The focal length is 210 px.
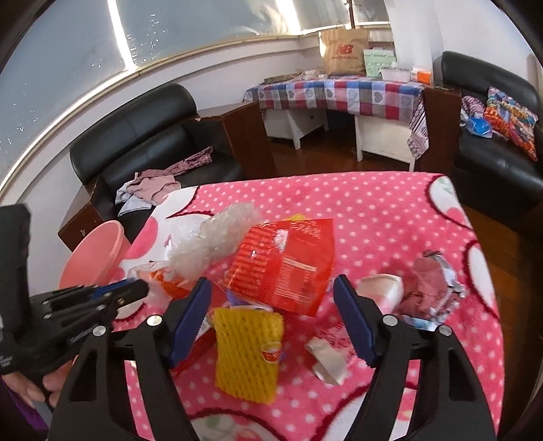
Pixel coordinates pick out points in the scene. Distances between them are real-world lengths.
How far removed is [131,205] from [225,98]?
44.08 inches

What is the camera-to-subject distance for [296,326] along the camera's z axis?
0.173m

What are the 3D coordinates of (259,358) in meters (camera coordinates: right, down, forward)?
(-0.009, 0.099, 0.131)

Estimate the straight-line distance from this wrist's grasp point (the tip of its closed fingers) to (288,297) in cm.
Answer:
2.5

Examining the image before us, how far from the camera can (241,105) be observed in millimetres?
716

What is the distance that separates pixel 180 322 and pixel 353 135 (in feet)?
5.905

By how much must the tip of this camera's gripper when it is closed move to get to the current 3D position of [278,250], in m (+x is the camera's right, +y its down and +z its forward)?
(0.003, -0.017, 0.023)

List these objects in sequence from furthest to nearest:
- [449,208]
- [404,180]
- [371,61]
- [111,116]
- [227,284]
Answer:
[371,61] → [111,116] → [404,180] → [449,208] → [227,284]

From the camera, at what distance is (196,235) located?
0.191 m

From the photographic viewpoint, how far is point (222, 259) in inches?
7.33

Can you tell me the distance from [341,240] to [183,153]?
3.439 ft

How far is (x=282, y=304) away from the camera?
0.141 m

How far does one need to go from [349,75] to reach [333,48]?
26.2 cm

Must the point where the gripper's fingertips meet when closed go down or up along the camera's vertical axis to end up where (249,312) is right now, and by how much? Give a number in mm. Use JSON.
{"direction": "down", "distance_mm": 31}

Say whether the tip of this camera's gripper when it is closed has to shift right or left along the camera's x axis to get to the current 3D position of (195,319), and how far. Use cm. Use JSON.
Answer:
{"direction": "left", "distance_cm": 3.6}

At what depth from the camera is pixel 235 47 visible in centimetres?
114.8

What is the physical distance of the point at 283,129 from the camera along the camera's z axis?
1513 mm

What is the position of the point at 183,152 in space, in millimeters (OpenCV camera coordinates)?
(-482, -386, 1019)

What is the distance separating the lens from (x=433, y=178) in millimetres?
237

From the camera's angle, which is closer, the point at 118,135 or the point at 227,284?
the point at 227,284

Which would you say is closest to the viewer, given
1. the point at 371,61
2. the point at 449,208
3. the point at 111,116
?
the point at 449,208

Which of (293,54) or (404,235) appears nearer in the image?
(404,235)

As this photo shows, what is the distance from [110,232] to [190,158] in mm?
609

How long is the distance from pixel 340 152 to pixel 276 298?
1.439 metres

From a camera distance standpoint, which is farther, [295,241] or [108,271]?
[108,271]

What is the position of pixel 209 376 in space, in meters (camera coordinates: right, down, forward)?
(-0.058, 0.141, 0.149)

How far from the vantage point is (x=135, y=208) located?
689 mm
